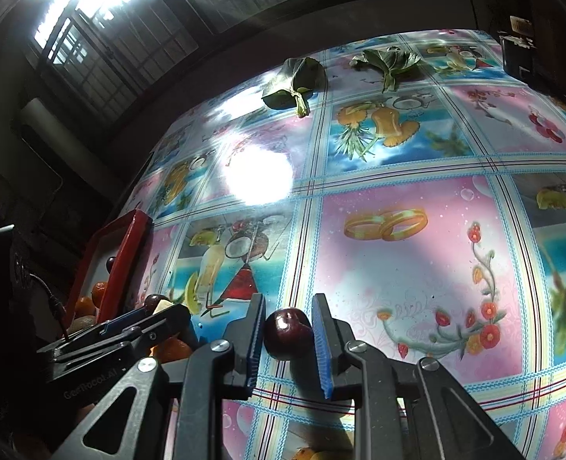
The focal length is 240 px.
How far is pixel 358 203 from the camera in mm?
156

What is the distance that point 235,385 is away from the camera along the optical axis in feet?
0.197

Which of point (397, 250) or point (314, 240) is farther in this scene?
point (314, 240)

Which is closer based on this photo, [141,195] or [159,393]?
[159,393]

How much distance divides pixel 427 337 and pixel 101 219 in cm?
196.6

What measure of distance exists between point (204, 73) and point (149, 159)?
0.902m

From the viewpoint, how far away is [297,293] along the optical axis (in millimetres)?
140

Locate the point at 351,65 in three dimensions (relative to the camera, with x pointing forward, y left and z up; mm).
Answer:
(286, -100, 246)

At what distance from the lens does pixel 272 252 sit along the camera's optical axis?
0.167 metres

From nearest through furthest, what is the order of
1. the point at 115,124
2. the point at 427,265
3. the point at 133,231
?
the point at 427,265
the point at 133,231
the point at 115,124

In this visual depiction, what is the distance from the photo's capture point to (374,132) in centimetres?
18.9

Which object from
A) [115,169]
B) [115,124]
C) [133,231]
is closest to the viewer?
[133,231]

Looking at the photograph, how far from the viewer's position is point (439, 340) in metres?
0.087

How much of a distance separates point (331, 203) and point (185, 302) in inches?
5.46

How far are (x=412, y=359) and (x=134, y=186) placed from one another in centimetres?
57.6

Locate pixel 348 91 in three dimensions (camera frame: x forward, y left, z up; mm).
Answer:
(257, -80, 174)

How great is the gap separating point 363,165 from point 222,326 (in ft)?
0.514

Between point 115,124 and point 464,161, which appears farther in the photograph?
point 115,124

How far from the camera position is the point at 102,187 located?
148.1 centimetres

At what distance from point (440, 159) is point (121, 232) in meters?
0.413

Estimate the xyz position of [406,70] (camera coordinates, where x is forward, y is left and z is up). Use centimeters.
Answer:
(22.7, -15.6, 20.6)

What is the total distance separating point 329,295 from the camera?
12.9 centimetres

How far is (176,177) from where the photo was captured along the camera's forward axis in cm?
34.2
